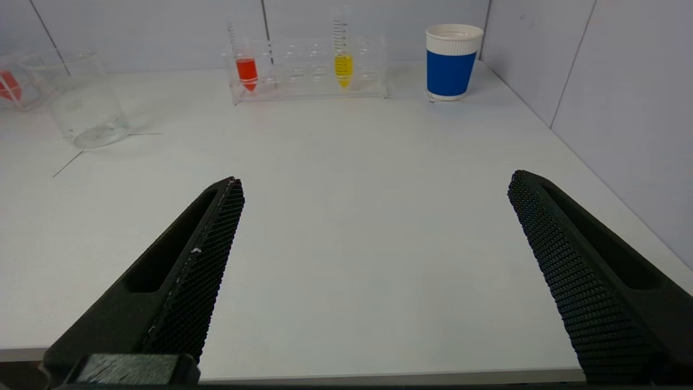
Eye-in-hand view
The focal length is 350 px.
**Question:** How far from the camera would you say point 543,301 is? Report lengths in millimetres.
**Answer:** Roughly 246 millimetres

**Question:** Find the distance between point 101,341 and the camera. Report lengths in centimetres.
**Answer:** Roughly 6.5 centimetres

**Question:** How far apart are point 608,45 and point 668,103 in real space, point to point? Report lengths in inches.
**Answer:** Roughly 3.8 inches

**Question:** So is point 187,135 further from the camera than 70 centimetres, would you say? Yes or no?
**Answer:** No

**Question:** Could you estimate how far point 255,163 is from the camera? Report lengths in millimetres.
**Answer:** Roughly 402 millimetres

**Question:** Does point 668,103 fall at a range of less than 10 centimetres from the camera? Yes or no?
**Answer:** No

